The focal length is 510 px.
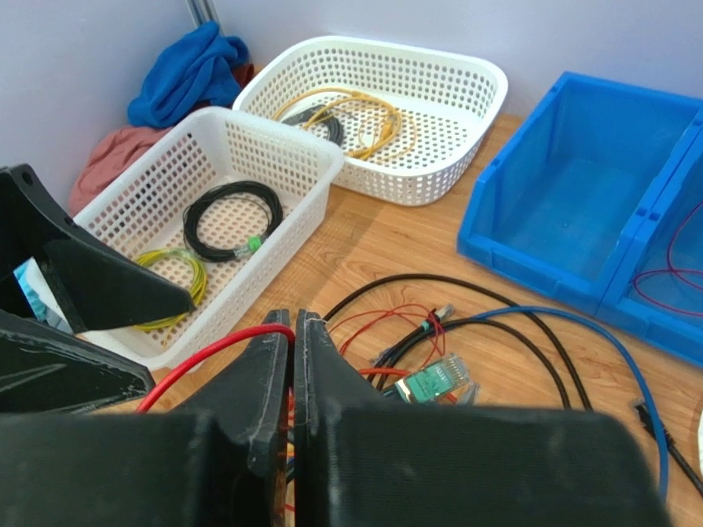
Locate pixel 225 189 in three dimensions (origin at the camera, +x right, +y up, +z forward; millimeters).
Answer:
(-185, 108, 723)

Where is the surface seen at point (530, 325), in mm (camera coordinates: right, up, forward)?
(186, -65, 558)

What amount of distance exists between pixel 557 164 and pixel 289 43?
48.1 centimetres

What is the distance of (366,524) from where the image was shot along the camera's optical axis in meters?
0.03

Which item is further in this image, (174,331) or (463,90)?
(463,90)

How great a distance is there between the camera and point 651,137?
60.8 cm

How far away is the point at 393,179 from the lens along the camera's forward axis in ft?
2.04

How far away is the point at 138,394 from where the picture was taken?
0.667 ft

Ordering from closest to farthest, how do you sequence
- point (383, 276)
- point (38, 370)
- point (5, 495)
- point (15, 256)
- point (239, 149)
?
point (5, 495), point (38, 370), point (15, 256), point (383, 276), point (239, 149)

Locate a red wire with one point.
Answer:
[201,356]

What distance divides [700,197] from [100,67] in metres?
0.84

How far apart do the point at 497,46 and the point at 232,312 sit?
0.49m

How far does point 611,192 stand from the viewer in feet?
2.12

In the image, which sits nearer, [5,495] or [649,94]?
[5,495]

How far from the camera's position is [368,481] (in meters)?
0.03

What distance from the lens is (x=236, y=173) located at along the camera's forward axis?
2.470ft

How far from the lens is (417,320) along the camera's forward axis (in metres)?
0.58

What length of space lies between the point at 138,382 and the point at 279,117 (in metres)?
0.68
